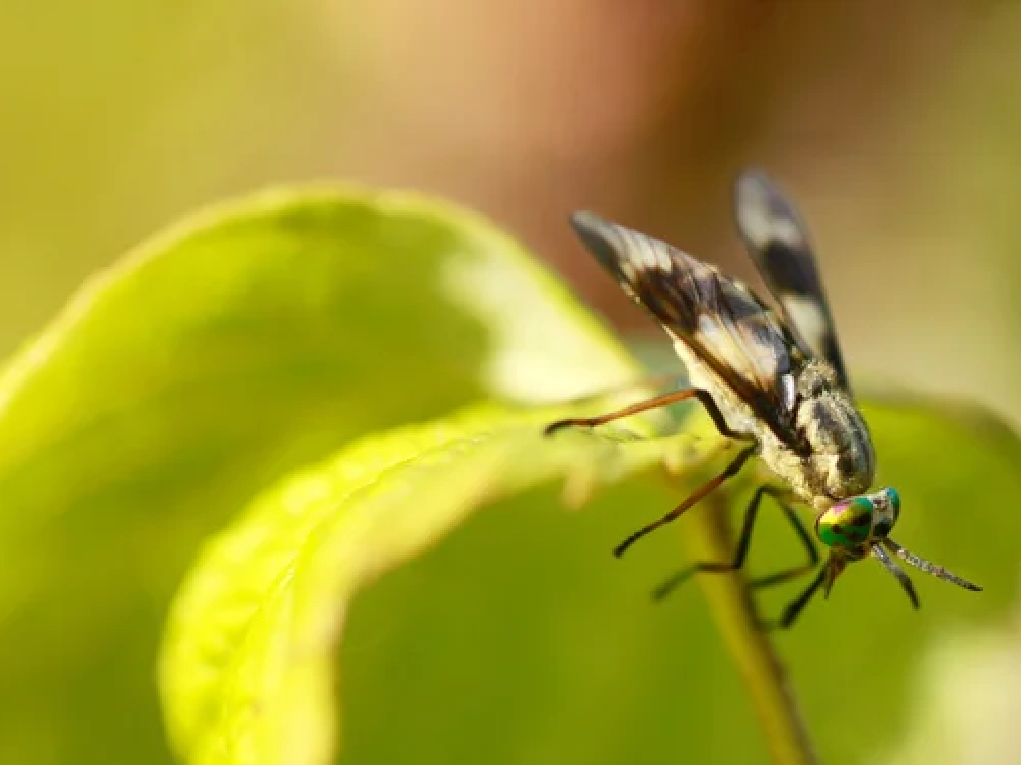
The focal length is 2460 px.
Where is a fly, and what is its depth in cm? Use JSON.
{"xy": [764, 389], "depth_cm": 5.6}
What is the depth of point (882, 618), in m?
0.059
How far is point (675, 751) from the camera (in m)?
0.059
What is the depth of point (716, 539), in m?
0.049
